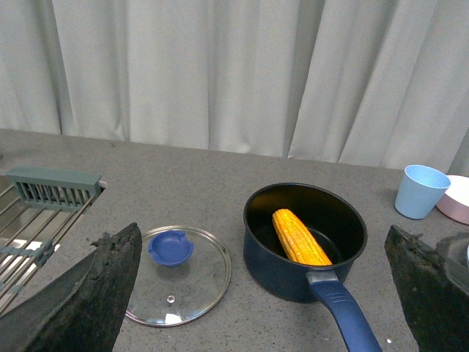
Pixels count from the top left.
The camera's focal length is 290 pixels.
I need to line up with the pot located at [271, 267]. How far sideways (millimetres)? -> right: 37 mm
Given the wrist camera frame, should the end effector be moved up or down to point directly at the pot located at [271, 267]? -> down
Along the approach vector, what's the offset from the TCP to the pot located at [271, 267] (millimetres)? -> 184 mm
